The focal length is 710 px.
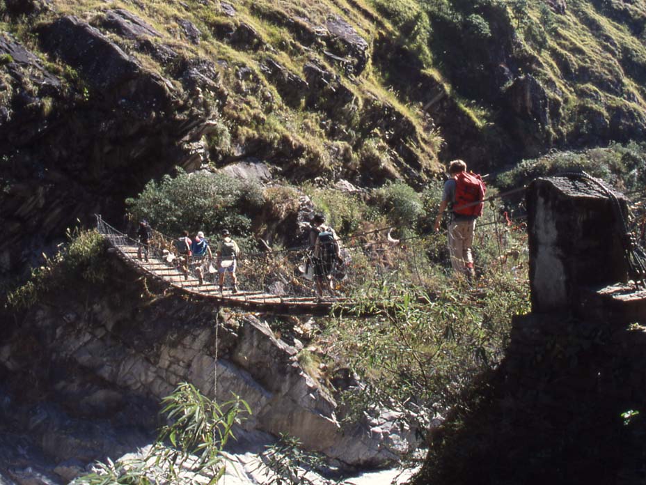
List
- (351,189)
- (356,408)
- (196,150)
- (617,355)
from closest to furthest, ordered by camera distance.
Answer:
(617,355) → (356,408) → (196,150) → (351,189)

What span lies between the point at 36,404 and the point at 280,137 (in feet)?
26.7

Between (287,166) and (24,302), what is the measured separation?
692 cm

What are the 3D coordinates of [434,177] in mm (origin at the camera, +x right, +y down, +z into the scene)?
(3212, -1872, 20394)

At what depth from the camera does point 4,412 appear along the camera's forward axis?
11.9 metres

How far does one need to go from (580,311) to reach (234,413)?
237 centimetres

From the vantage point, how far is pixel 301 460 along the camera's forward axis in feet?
18.3

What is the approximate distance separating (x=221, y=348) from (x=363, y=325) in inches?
231

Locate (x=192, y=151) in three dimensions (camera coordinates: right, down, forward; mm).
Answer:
(-2768, -1927, 15036)

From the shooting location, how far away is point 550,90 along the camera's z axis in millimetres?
26040

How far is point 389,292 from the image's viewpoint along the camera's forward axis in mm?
5821

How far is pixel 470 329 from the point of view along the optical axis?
5384 millimetres

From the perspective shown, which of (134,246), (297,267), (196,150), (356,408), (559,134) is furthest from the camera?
(559,134)

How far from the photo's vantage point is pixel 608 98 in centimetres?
2715

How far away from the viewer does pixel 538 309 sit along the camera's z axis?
486 centimetres

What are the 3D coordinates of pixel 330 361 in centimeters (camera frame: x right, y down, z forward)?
(13, 213, 1274)

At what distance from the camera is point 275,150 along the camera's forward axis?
55.0 ft

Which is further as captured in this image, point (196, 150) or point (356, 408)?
point (196, 150)

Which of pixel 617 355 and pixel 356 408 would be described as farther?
pixel 356 408

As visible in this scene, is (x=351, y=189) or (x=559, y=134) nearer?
(x=351, y=189)

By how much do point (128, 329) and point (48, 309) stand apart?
1513 mm

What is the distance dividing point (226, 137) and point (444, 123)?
31.0 ft

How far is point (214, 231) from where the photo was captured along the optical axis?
13.9m
